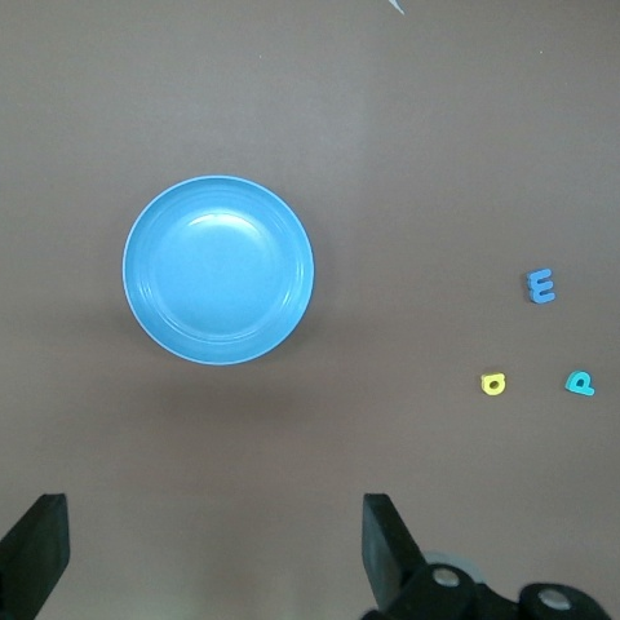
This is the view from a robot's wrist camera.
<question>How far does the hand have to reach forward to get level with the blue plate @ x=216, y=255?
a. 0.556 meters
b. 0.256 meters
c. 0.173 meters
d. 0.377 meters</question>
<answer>d</answer>
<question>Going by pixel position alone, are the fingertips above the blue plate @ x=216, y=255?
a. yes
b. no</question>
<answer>b</answer>
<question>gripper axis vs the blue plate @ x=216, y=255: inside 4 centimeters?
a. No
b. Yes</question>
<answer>a</answer>
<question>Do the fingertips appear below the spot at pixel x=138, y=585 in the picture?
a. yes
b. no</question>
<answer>b</answer>
